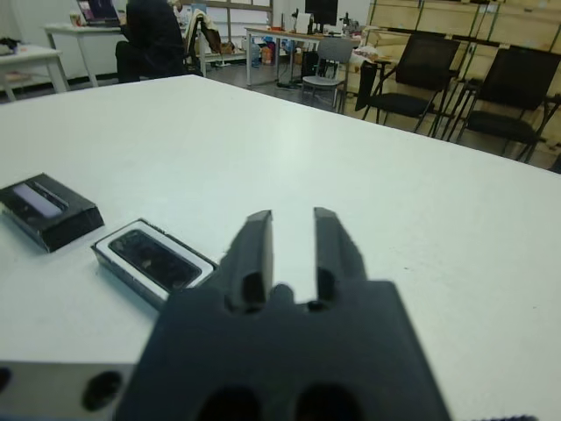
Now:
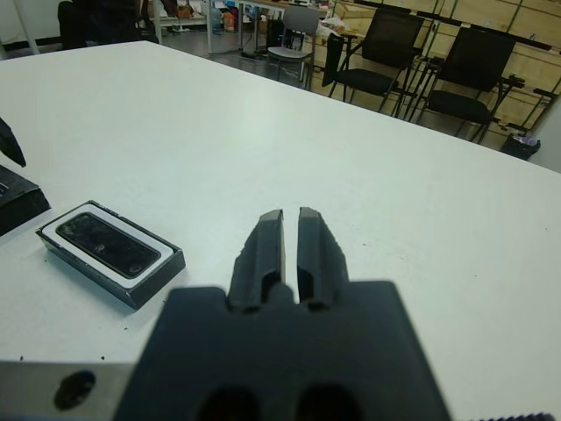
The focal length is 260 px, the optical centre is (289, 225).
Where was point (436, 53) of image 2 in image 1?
[473, 74]
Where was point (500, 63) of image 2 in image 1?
[544, 82]
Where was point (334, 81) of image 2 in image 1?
[367, 105]
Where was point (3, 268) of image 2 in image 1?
[58, 279]
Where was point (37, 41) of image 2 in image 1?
[96, 76]
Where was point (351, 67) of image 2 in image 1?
[384, 91]
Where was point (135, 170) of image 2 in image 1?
[180, 191]
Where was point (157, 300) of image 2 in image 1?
hidden
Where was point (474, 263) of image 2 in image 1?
[531, 293]
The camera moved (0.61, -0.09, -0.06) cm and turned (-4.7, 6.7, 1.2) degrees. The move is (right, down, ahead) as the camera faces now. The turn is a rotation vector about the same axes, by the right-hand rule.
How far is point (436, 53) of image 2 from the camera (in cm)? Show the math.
Same point in image 1: (473, 74)
Lens distortion: small
With the camera's turn undone = (473, 74) rotated by (4.7, -6.7, -1.2) degrees = (435, 53)
Shift in x = 435 - 436 = -1 px, too small to triangulate
Estimated depth ≈ 249.0 cm
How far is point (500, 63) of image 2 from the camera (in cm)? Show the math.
Same point in image 1: (544, 82)
Lens distortion: too large to triangulate
Estimated depth ≈ 209.0 cm
